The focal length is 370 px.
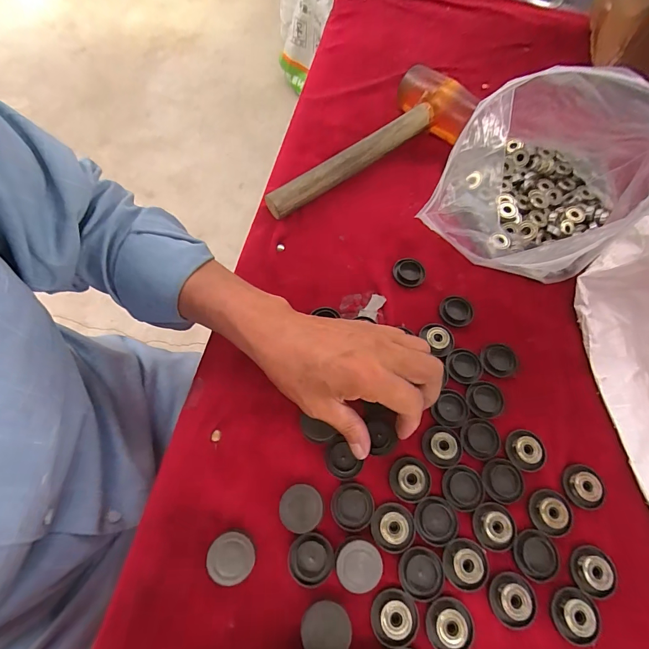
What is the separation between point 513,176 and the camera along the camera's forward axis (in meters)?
0.423

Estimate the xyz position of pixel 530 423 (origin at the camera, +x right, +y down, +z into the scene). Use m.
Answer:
(0.179, 0.086, 0.323)

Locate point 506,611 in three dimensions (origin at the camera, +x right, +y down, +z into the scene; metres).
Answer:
(0.129, 0.203, 0.263)

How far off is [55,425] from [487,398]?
0.353m

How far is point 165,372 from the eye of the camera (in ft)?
1.527

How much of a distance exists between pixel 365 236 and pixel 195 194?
1343mm

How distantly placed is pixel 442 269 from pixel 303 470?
24.0cm

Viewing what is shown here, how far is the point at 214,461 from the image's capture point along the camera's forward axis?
1.001 feet

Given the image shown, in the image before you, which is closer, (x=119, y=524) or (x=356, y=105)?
(x=119, y=524)

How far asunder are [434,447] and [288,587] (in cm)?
15.1

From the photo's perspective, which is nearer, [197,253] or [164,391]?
[197,253]

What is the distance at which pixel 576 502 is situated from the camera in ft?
0.984

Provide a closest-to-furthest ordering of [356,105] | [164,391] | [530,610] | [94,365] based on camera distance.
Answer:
[530,610] → [94,365] → [164,391] → [356,105]

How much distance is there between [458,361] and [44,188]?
14.20 inches

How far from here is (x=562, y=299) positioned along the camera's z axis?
1.215 ft

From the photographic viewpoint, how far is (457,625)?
10.06 inches

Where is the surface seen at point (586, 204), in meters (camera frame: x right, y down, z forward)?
(0.298, -0.136, 0.422)

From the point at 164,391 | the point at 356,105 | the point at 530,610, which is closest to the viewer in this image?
the point at 530,610

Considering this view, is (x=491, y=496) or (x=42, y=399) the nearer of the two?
(x=42, y=399)

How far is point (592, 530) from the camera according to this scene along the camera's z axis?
293 millimetres

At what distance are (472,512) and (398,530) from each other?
0.197 feet

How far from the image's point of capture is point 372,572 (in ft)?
0.856

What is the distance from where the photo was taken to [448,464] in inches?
11.99
